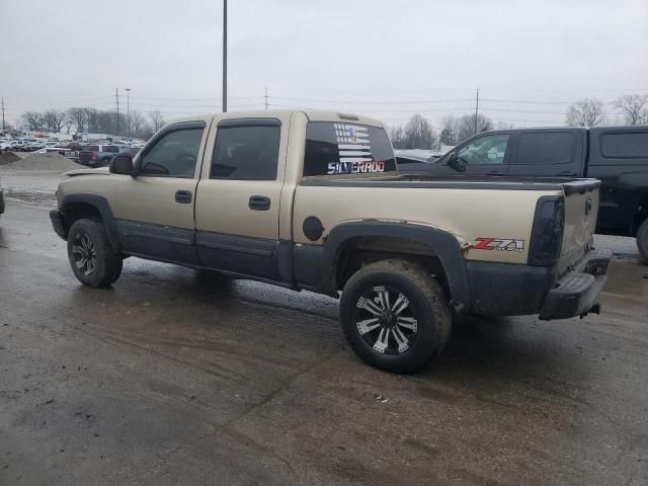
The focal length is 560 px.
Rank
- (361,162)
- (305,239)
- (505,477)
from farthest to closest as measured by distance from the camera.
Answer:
(361,162) > (305,239) > (505,477)

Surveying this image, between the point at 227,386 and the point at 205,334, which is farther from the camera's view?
the point at 205,334

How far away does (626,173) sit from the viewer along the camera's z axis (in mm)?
7695

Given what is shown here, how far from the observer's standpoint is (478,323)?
5.24m

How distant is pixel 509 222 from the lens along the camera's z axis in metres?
3.44

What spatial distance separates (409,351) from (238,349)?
1.42 m

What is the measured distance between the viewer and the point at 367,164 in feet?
17.7

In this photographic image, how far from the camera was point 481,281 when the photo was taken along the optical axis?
3.59 m

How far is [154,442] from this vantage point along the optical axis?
3.08 meters

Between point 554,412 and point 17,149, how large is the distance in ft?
233

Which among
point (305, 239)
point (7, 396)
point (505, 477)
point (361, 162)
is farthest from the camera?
point (361, 162)

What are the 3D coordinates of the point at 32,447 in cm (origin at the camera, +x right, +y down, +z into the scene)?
(-158, 111, 302)

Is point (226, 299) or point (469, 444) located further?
point (226, 299)

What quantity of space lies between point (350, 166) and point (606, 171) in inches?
180

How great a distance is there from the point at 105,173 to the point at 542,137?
5.98m

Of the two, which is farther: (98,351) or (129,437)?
(98,351)

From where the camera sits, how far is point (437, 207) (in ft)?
12.1

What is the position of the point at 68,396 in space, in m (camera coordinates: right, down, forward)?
(-1.66, 1.00, 3.62)

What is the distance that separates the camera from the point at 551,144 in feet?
26.5

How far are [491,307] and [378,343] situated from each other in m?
0.87

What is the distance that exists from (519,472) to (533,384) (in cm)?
116

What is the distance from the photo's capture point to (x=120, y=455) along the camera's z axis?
2.95m

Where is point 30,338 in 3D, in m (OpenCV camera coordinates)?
(-2.44, 0.80, 4.63)
